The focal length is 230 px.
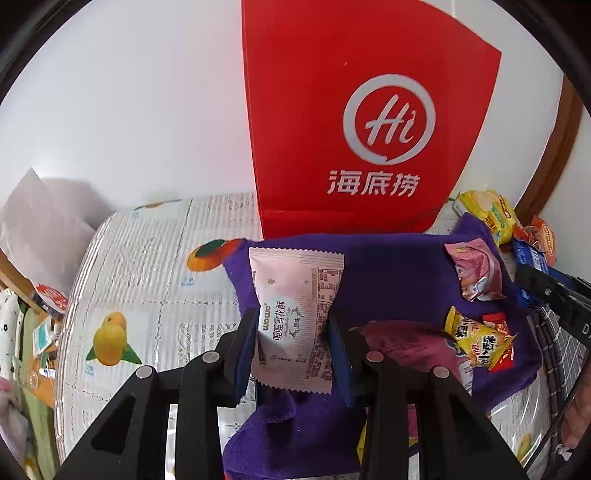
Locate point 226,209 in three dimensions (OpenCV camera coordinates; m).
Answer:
(-0.091, -0.067, 0.304)

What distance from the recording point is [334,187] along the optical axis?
0.660 ft

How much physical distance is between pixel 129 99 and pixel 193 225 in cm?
20.5

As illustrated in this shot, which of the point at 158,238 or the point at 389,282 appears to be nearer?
the point at 389,282

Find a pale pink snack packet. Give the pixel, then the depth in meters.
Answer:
[295, 295], 0.112 meters

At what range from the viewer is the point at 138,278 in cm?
23.0

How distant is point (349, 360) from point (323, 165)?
157 mm

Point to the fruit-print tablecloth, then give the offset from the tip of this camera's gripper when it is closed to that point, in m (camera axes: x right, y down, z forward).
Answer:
(147, 280), offset (-0.170, -0.007, 0.099)

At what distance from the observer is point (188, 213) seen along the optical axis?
298mm

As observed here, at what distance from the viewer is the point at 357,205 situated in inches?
8.65

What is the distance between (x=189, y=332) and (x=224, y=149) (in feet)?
0.755

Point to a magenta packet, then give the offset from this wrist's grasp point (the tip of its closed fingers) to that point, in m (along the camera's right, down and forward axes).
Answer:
(406,343), offset (0.070, 0.018, -0.013)

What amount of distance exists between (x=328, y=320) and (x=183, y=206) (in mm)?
287

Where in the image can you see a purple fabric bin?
(388, 273)

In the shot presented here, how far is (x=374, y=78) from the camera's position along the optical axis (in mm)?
116

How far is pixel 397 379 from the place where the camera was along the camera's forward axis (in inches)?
2.44

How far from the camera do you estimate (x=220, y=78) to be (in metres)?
0.194

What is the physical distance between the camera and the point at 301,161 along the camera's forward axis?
7.03 inches

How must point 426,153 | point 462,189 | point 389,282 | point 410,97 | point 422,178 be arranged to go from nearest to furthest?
point 410,97 → point 426,153 → point 422,178 → point 389,282 → point 462,189

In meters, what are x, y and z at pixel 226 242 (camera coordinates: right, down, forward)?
(-0.079, -0.017, 0.268)

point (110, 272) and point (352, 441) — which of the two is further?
point (110, 272)

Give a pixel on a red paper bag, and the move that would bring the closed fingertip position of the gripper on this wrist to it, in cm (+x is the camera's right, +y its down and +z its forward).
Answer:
[354, 122], offset (4.8, -13.7, 1.6)
